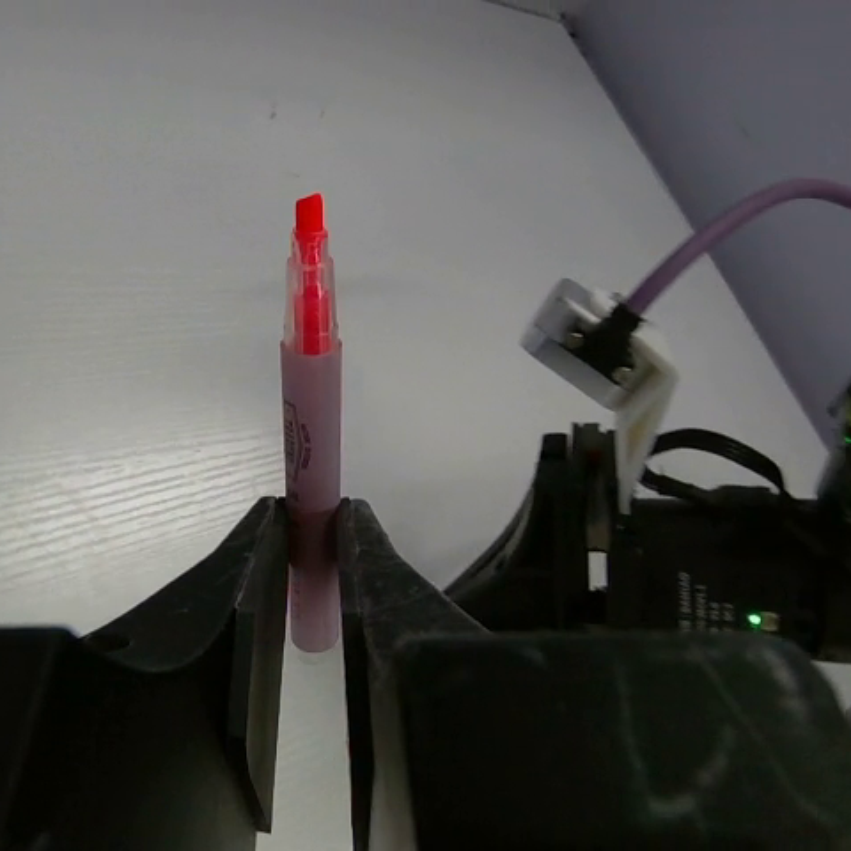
Q1. What's the grasp width for the pink marker seen at 309,350 in cm? Answer in JSON.
A1. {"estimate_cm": 1.1}

Q2. What is the depth value of the pink marker seen at 309,350 in cm? Answer in JSON.
A2. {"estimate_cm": 12.4}

